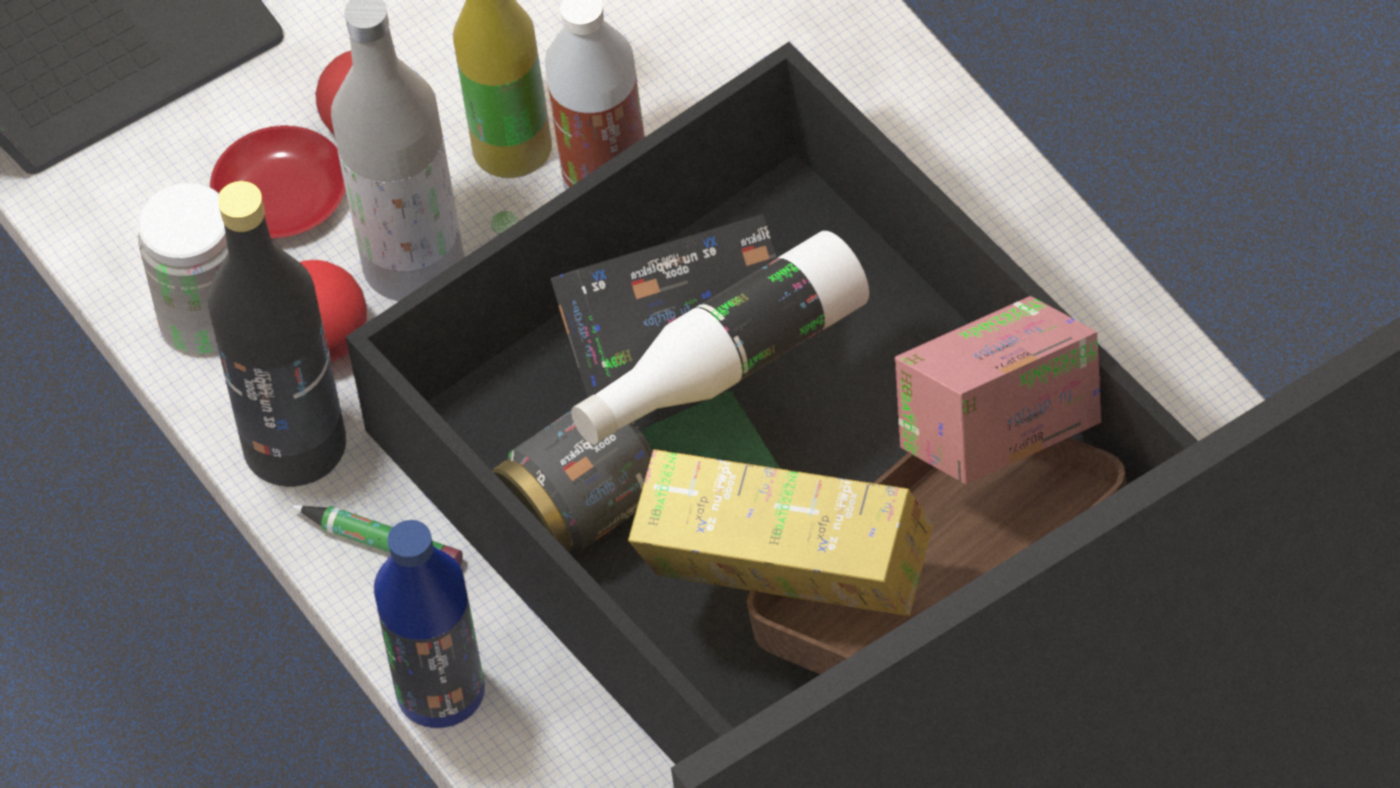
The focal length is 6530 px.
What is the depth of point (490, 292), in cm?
468.2
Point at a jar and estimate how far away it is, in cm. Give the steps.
Pixel: (182, 261)
Edge pixels: (146, 276), (220, 264)
Size in pixels = √((220 - 146)² + (276 - 264)²) = 75 px
Real size ≈ 5.6 cm
Distance from the camera = focal length · real size / size in pixels = 6530 · 5.6 / 75 = 487.6 cm
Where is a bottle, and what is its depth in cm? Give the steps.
Pixel: (393, 161)
Edge pixels: (339, 157), (442, 137)
Size in pixels = √((442 - 339)² + (157 - 137)²) = 105 px
Real size ≈ 7.5 cm
Distance from the camera = focal length · real size / size in pixels = 6530 · 7.5 / 105 = 466.4 cm
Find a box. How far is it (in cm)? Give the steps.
Pixel: (998, 389)
Edge pixels: (900, 434), (1097, 345)
Size in pixels = √((1097 - 900)² + (434 - 345)²) = 216 px
Real size ≈ 15.1 cm
Distance from the camera = focal length · real size / size in pixels = 6530 · 15.1 / 216 = 456.5 cm
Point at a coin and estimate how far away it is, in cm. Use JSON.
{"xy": [503, 221], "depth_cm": 481.2}
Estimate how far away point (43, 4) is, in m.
4.944
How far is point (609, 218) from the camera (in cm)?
471.9
